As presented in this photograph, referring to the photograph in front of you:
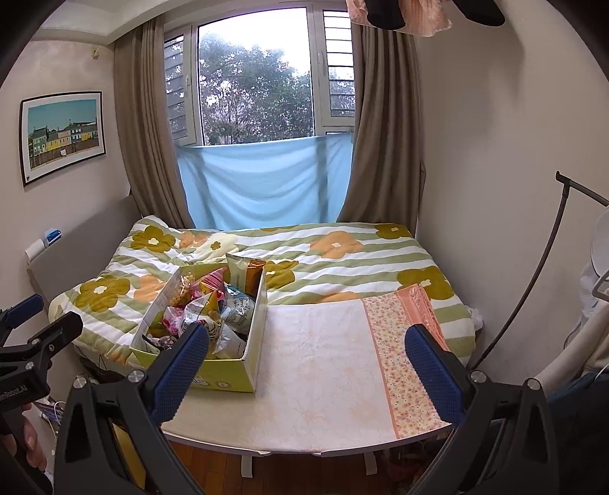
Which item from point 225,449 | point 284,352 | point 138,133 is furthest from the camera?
point 138,133

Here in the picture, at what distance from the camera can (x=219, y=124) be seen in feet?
4.05

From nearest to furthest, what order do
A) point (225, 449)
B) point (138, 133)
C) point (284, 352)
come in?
point (225, 449)
point (284, 352)
point (138, 133)

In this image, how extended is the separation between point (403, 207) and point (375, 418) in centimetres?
122.6

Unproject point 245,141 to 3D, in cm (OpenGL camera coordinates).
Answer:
(-36.5, 73.0, -129.4)

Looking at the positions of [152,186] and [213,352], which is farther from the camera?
[152,186]

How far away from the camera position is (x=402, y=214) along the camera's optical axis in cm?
128.3

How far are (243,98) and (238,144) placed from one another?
316 mm

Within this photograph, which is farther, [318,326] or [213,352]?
[318,326]

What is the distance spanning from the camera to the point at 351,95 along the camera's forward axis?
1.16 metres

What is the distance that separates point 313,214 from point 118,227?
3.909 ft

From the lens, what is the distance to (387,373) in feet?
1.13

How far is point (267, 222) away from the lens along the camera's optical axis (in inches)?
56.49

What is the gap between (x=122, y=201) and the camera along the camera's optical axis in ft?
3.45

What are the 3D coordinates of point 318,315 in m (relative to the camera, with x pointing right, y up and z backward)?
(0.030, -0.119, -0.479)

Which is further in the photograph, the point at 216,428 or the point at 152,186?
the point at 152,186

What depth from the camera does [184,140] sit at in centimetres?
123.6

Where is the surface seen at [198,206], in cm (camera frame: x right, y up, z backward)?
(-67.8, 33.8, -136.2)

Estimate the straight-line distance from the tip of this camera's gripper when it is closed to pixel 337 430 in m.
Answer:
0.26

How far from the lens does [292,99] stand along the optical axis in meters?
1.20

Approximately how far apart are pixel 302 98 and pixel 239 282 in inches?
50.52

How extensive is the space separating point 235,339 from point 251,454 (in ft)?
0.62

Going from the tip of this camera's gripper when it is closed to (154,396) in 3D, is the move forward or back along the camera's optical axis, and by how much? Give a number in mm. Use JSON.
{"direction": "back", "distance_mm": 72}

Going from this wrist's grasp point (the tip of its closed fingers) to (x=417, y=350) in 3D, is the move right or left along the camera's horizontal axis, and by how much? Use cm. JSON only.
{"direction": "right", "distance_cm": 5.1}

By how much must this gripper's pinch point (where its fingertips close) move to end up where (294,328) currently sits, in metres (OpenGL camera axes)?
(-0.021, -0.103, -0.322)

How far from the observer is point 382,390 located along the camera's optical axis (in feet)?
1.04

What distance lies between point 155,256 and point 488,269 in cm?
140.2
